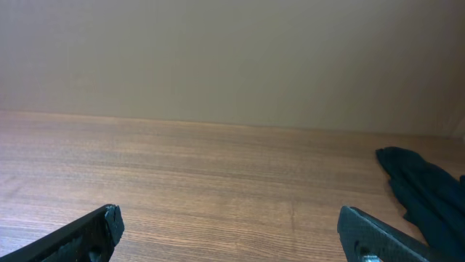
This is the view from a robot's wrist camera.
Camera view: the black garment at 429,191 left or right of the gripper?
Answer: right
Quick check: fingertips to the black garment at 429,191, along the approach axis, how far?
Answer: 23.3cm
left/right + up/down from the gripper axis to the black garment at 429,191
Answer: right by 32.0cm and down by 17.6cm
